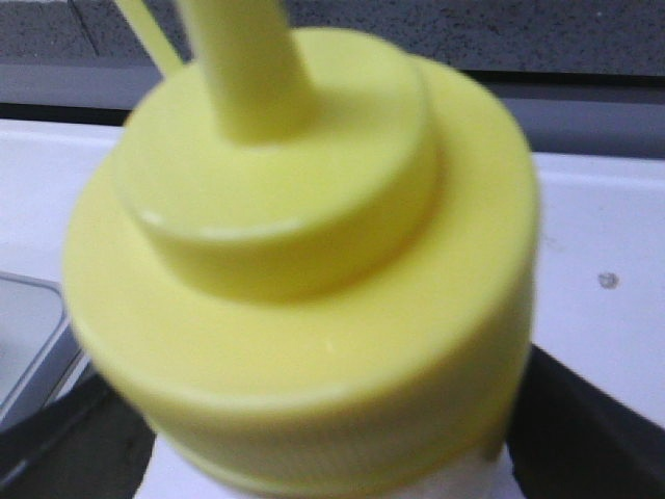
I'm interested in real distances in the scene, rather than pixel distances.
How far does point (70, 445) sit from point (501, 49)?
0.858ft

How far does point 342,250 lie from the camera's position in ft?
0.174

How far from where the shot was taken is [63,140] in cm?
38.1

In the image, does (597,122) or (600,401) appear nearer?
(600,401)

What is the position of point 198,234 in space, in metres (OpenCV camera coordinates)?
(-0.013, 0.000, 0.051)

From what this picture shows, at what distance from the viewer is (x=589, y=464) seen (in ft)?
0.266

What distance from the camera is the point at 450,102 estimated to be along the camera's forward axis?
7.2 centimetres

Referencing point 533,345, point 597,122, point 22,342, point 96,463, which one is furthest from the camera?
point 597,122

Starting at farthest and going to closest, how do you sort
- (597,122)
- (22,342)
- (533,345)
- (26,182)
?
1. (26,182)
2. (597,122)
3. (22,342)
4. (533,345)

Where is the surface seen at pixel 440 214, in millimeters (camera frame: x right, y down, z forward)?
(13, -3, 60)

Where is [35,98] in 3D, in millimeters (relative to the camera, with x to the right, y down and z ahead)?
(-227, -108, 400)

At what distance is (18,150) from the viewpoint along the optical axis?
0.380 m

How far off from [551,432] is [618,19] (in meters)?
0.221

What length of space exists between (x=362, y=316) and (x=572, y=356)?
20.0 cm

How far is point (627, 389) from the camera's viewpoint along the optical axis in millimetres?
208

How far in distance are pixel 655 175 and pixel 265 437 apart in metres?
0.304

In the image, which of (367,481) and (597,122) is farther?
(597,122)

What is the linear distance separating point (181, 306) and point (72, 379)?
0.199 meters

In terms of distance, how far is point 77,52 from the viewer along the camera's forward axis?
340 mm

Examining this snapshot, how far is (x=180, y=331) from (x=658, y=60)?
0.276m

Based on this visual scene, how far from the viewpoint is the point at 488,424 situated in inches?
3.05

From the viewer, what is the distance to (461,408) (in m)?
0.062

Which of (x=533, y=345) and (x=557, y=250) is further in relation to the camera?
(x=557, y=250)
